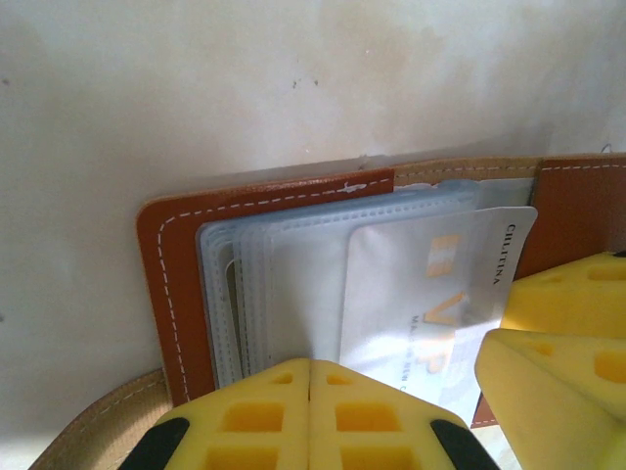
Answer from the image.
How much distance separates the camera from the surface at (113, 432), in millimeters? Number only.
84

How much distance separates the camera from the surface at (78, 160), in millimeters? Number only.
66

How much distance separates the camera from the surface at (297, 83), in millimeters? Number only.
77

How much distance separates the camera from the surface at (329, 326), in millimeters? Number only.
91

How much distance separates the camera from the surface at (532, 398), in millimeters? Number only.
80

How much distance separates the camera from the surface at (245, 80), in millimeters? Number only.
73

